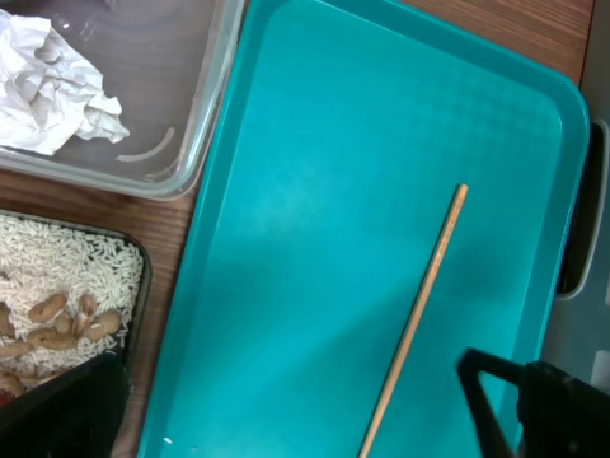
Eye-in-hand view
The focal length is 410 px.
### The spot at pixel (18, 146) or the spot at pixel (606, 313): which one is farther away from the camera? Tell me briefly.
It's the spot at pixel (606, 313).

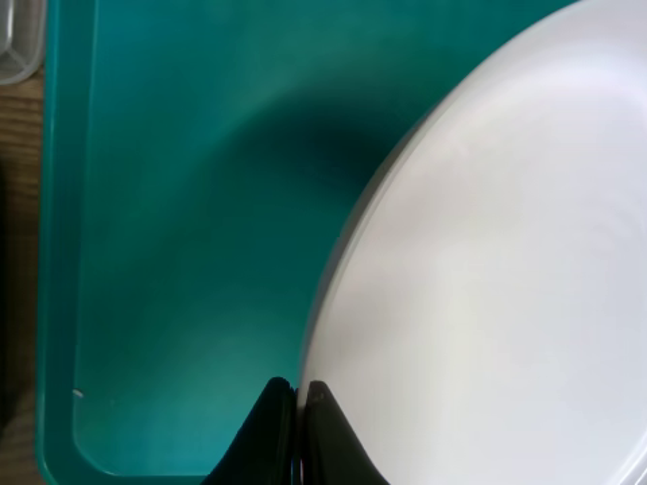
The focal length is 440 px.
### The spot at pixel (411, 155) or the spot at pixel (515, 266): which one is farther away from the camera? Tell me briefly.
It's the spot at pixel (515, 266).

